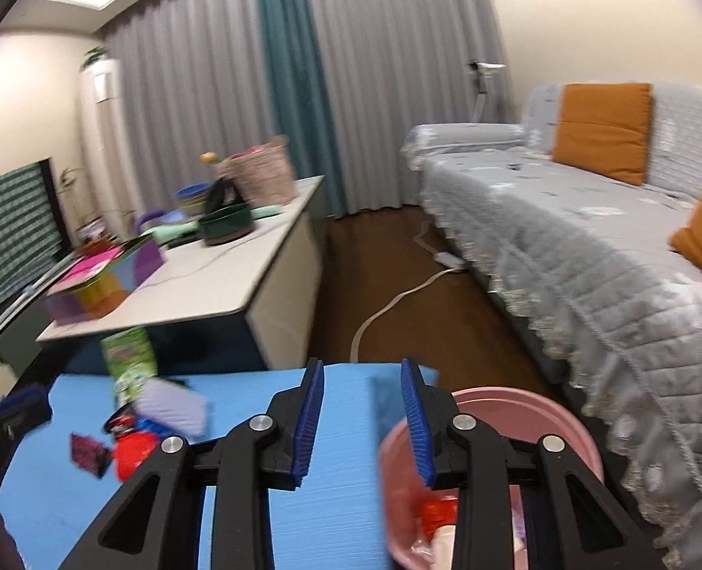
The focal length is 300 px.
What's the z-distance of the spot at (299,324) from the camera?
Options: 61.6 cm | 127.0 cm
61.6 cm
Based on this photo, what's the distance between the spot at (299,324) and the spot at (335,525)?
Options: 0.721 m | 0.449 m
0.449 m
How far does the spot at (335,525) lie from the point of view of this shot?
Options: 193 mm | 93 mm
193 mm
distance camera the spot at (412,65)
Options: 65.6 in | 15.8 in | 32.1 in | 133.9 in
65.6 in
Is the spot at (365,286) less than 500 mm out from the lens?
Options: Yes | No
No
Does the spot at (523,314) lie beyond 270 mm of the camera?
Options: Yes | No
Yes
